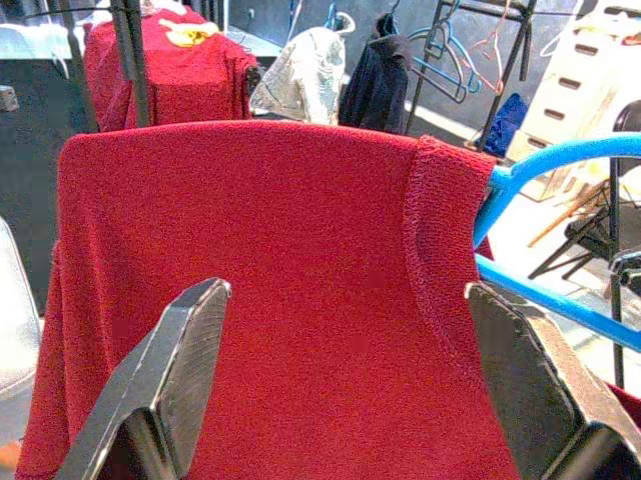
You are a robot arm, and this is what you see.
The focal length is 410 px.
> Length of the straight line joining point [556, 461] and point [17, 298]? [inches] Roughly is fine.
~35 in
> From where this photo was taken, how far away is point [17, 298]? [inches] Roughly is fine.
~28 in
> Give me the depth of point [182, 166]. [inches] Roughly is fine.
~6 in
> With point [556, 461] as zero, what's the depth of point [451, 282]? [inches] Roughly is fine.
~2 in
> How far from point [484, 170] is point [182, 166]? [inches] Roughly is fine.
~4 in
> Compare the depth of point [484, 170] and point [159, 201]; which is closer to the camera?
Point [484, 170]
> Determine the distance from point [574, 455] to point [451, 282]. [inches] Roughly is fine.
~2 in
